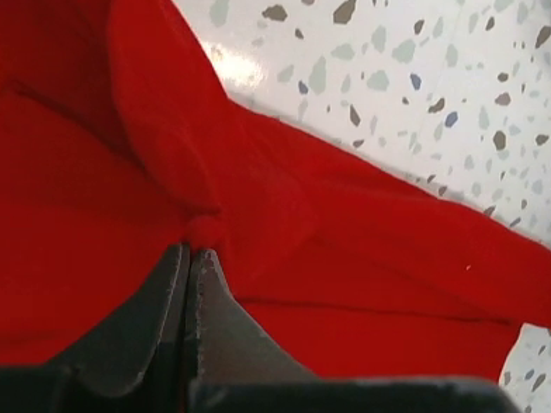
What's the distance from my viewpoint to the spot at (368, 97) in inches? Just the number. 16.8
Can you tell me which is farther away, the spot at (416, 117) or the spot at (134, 49)? spot at (416, 117)
The spot at (539, 219) and the spot at (3, 276): which is further from the camera? spot at (539, 219)
Say how far the spot at (368, 97) is from the spot at (395, 151). I need it in inches. Just the number. 2.2
Is the spot at (495, 66) more distant from the camera than 40 inches? (yes/no) No
what depth is the spot at (395, 151) at
I need it in inches. Just the number. 18.0
Kindly provide the distance between the spot at (495, 66) and the spot at (3, 276). I need it in inches. Just the number. 16.8
